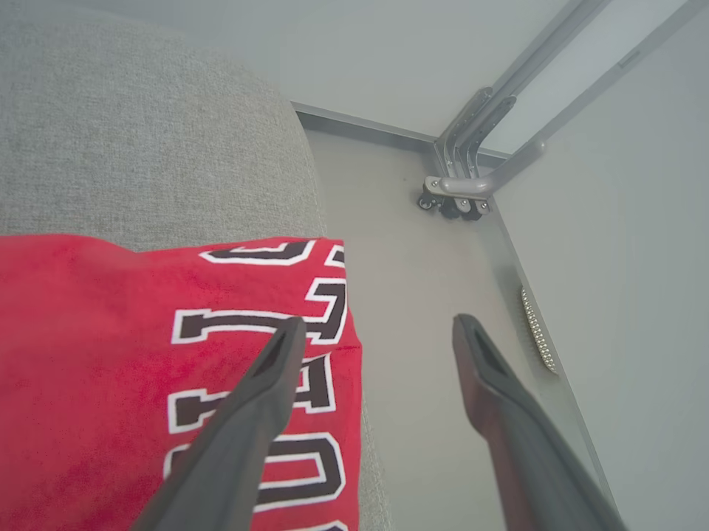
1. Looking at this photo, what's the depth of the surface at <108, 138>, in mm?
Roughly 219 mm
2. which one is more distant the surface at <4, 75> or the surface at <170, 60>
The surface at <170, 60>
3. How far from the surface at <4, 75> is the surface at <166, 201>, in mm?
Roughly 118 mm
4. Along the viewing direction, how far away is the surface at <166, 201>, in mm?
Roughly 217 mm
5. How far from the camera would you say the surface at <230, 167> is, in mm?
Roughly 253 mm
6. depth from camera for the surface at <22, 156>
In mm, please.
Roughly 192 mm
7. Estimate the camera's range to the surface at <141, 207>. In mm, please.
Roughly 208 mm
8. Distance from the surface at <170, 60> to the surface at <141, 207>, in mm?
Roughly 139 mm
